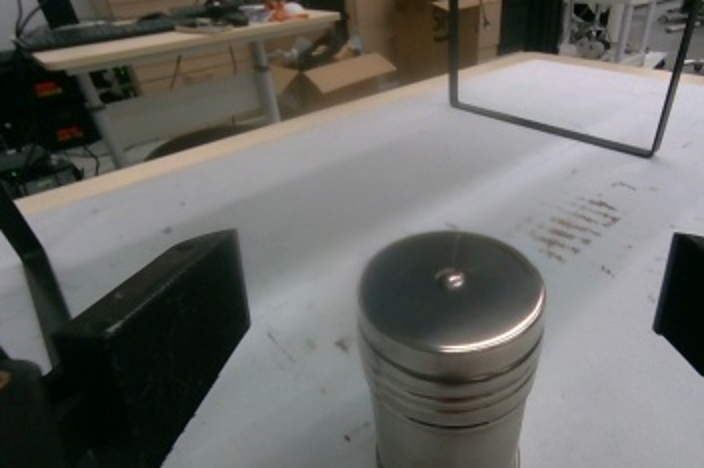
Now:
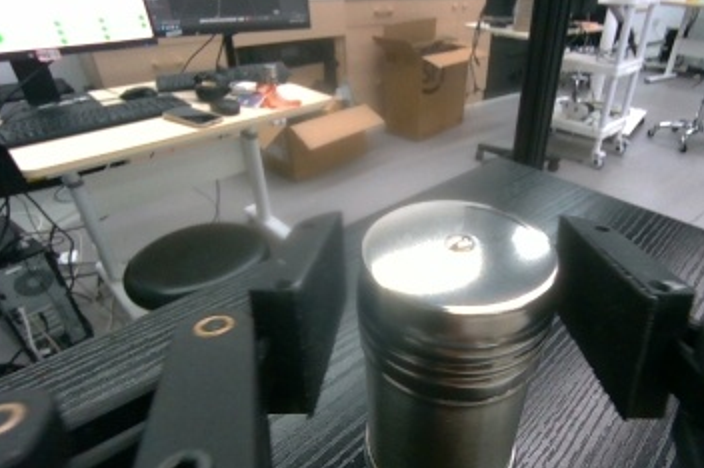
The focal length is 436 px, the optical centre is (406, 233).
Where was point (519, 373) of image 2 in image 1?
on the gripper
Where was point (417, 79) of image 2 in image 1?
[428, 27]
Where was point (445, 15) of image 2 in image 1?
out of view
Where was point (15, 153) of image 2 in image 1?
[37, 54]
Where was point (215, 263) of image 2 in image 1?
hidden
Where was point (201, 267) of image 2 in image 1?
hidden
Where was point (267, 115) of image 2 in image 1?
[275, 25]
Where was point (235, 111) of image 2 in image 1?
[243, 22]
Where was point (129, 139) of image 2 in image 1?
[143, 43]
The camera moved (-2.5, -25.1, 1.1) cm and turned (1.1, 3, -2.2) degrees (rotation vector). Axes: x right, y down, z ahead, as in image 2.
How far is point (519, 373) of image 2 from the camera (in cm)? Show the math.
Match in image 1: it moves with the camera, so can't triangulate
Depth ≈ 7.5 cm
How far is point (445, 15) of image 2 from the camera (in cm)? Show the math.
Match in image 1: out of view, so can't triangulate
Depth ≈ 286.8 cm
